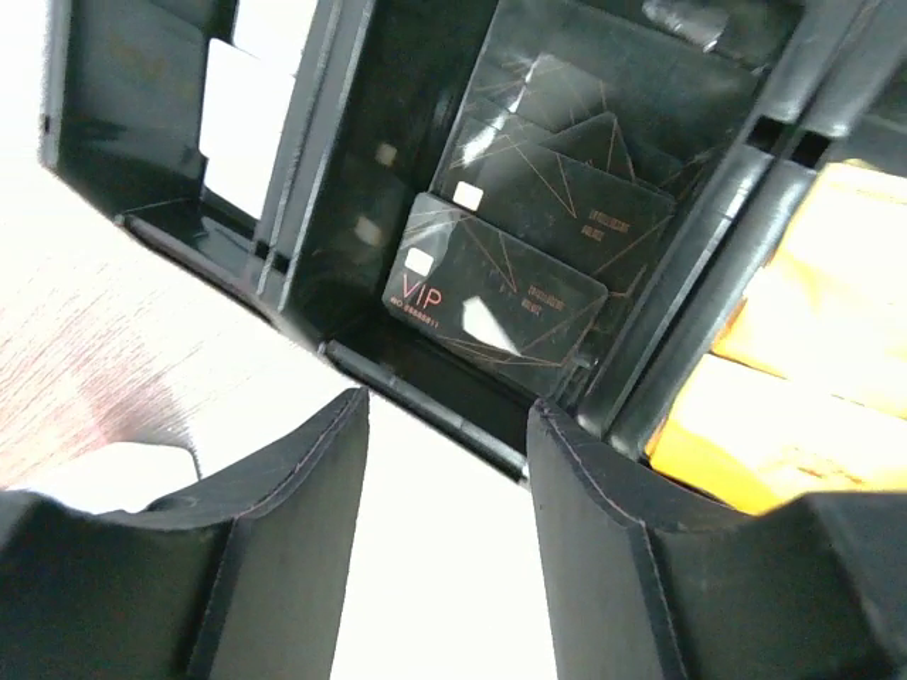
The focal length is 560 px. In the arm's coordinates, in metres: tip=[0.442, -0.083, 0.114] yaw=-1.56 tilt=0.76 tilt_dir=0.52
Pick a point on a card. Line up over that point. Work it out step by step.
Card: at (512, 310)
Going straight down, the gripper lands at: (535, 343)
Error right in the picture ≈ -0.010 m
Error up in the picture ≈ 0.012 m
Picture right, in the arm's axes = (cos(yaw), sin(yaw)) = (cos(-1.56), sin(-1.56)) = (0.011, -1.000)
Picture up, in the arm's axes = (-sin(yaw), cos(yaw)) = (1.000, 0.011)
Move = error right · picture right + error up · picture up = -0.010 · (0.011, -1.000) + 0.012 · (1.000, 0.011) = (0.012, 0.010) m
Goal = tip + move = (0.442, -0.083) + (0.012, 0.010) = (0.454, -0.073) m
Length of the move = √(0.012² + 0.010²) = 0.016 m
Already lined up (within 0.02 m)? 0.016 < 0.02, so yes
